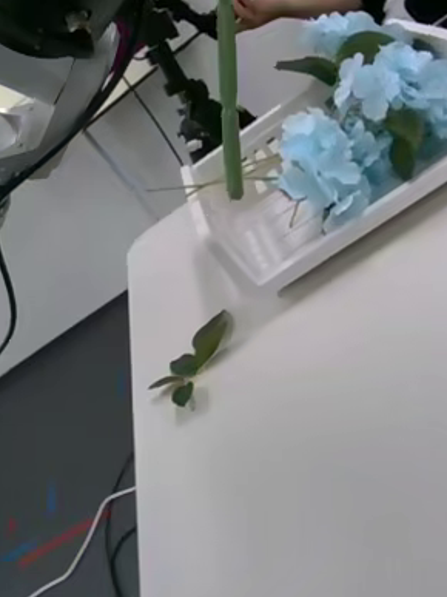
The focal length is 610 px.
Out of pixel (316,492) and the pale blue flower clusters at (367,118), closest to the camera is pixel (316,492).
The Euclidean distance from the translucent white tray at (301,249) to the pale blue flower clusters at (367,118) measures 176 mm.
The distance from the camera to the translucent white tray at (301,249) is 756 mm.
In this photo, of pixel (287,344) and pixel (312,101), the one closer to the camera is pixel (287,344).
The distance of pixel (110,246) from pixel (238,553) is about 2215 mm.
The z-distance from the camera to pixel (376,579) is 424 mm.
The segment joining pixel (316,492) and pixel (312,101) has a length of 581 mm.
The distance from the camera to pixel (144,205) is 2535 mm.
